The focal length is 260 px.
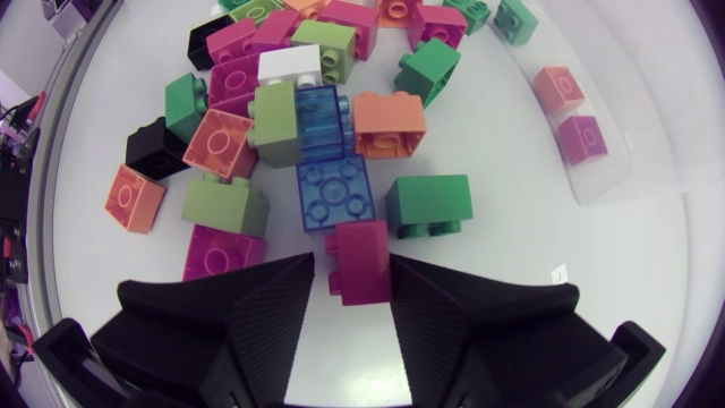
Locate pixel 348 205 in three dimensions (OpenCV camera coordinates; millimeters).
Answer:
(-2, 6, 109)

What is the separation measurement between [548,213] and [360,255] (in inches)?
5.10

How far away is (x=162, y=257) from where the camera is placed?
0.119 m

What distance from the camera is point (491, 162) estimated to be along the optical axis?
0.137 metres

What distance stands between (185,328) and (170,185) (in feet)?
0.380

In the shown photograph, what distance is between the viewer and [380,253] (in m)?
0.093

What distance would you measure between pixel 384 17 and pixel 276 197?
14.5 cm

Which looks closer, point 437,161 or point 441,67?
point 441,67

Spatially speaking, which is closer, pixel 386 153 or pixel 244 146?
pixel 244 146

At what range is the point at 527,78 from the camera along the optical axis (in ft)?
0.505

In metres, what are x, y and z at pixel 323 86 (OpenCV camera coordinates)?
(-0.013, -0.048, 0.111)

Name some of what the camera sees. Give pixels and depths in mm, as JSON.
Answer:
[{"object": "blue brick", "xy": [331, 196], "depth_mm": 111}, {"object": "magenta brick", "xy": [363, 263], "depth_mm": 92}]

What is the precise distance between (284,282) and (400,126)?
78 mm

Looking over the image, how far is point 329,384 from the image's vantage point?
4.18 inches

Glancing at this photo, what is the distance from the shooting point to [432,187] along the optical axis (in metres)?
0.100

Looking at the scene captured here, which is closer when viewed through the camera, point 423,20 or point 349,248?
point 349,248

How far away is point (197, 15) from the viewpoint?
0.558ft

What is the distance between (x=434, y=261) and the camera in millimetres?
123
